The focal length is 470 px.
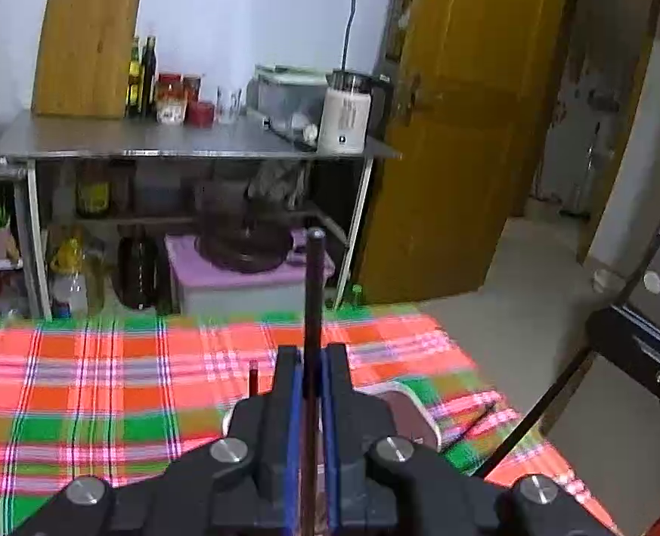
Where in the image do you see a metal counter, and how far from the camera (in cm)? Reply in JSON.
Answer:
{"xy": [194, 146], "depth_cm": 120.4}

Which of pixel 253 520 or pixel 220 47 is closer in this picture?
pixel 253 520

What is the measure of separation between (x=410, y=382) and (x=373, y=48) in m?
1.55

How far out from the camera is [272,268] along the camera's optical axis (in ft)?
4.88

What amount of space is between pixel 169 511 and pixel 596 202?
11.021ft

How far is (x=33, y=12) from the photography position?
1091mm

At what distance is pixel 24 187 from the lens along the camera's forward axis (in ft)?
3.21

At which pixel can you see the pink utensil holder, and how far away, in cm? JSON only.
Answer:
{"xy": [410, 410], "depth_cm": 34.9}

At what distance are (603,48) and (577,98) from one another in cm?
52.0

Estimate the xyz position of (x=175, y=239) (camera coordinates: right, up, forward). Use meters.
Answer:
(-0.527, 0.095, 1.529)

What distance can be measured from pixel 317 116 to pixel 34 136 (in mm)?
899

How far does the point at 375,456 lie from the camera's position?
80mm

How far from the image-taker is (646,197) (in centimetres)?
245.6

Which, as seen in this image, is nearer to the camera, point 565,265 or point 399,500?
point 399,500

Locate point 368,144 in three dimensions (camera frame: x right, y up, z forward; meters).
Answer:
(0.126, 0.395, 1.460)

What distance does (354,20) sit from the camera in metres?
1.63

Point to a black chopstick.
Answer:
(313, 293)

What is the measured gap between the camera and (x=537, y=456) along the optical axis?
18.62 inches

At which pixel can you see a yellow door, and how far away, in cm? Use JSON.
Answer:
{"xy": [474, 59], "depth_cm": 154.7}

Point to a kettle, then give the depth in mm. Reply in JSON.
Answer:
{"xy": [345, 108], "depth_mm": 1316}

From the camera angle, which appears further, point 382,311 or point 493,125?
point 493,125

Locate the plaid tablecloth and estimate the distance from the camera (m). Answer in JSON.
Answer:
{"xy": [51, 399], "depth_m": 0.425}

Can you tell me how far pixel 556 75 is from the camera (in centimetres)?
299.4
